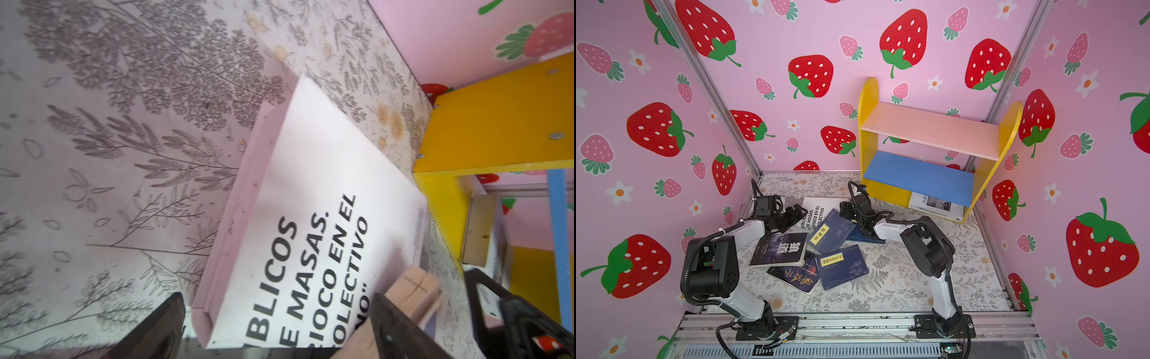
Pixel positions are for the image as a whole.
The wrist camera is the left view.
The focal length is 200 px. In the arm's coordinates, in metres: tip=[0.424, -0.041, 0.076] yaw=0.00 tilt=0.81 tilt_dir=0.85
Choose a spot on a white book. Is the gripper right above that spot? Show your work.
White book: at (310, 186)
Spot straight below the gripper: (252, 289)
Offset right in the image ≈ 0.038 m
Offset up in the image ≈ 0.056 m
Image right, in the arm's axes = (cos(yaw), sin(yaw)) = (cos(0.00), sin(0.00)) = (1.000, 0.000)
Image up, in the arm's axes = (-sin(yaw), cos(yaw)) = (0.000, 1.000)
Move = offset right * image right + offset up * image up = 0.038 * (1.000, 0.000) + 0.056 * (0.000, 1.000) = (0.038, 0.056) m
Goal = tip + move = (0.424, -0.041) + (0.038, 0.056) = (0.462, 0.015) m
Length of the move = sqrt(0.038^2 + 0.056^2) = 0.068 m
Lined up (within 0.02 m)? 0.068 >= 0.02, so no
